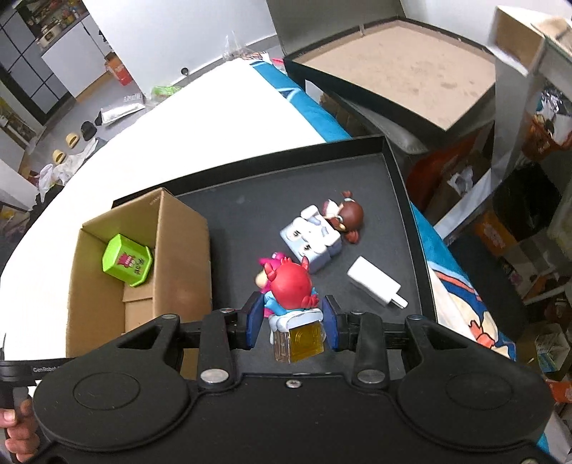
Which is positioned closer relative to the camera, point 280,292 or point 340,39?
point 280,292

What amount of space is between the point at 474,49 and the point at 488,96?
249mm

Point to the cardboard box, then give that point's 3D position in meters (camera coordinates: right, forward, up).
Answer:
(178,257), at (-0.106, 0.232, -0.019)

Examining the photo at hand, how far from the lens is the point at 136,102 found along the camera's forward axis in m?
1.289

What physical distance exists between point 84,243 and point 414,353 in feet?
1.175

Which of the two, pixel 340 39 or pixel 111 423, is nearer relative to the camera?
pixel 111 423

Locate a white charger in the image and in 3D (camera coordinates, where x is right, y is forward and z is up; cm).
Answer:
[373,282], at (7.3, 23.1, -4.1)

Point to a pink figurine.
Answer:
(261, 276)

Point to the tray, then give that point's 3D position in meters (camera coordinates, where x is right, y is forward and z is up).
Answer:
(404,200), at (0.120, 0.269, 0.040)

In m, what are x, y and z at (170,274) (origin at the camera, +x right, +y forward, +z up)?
(-0.108, 0.215, -0.033)

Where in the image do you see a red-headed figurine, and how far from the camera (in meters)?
(289, 289), 0.125 meters

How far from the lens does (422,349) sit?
0.066 m

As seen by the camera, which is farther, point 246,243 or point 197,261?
point 246,243

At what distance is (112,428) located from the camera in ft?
0.106

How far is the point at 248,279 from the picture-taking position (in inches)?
11.57

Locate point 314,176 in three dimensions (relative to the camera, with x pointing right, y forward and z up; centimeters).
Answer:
(2.6, 32.7, 7.7)

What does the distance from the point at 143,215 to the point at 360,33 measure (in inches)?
24.56

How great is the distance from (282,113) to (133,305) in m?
0.353

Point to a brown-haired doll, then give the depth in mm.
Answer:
(348, 215), 267 mm

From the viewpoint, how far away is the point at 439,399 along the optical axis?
44 mm

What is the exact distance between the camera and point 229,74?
1.519 feet

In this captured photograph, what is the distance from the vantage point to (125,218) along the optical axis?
26.6cm

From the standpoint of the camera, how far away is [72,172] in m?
1.219
